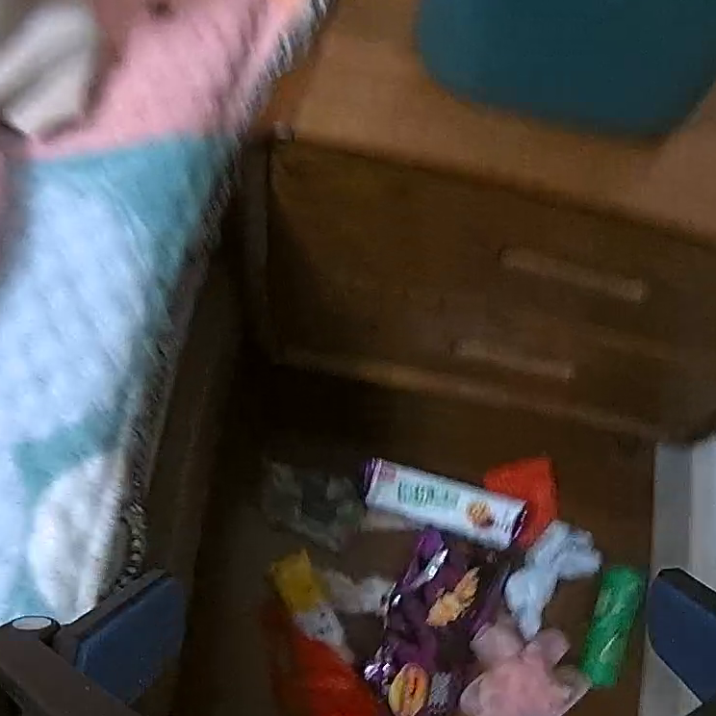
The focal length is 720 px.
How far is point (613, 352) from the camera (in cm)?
61.8
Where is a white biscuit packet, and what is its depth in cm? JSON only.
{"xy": [445, 499], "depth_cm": 77.0}
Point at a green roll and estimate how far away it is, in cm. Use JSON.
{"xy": [611, 626], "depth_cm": 78.5}
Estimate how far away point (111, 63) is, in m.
0.369
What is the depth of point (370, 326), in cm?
63.2
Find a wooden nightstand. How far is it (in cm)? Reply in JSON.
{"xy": [522, 264], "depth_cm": 50.7}
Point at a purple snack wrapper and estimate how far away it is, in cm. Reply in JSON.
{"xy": [424, 629], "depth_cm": 73.7}
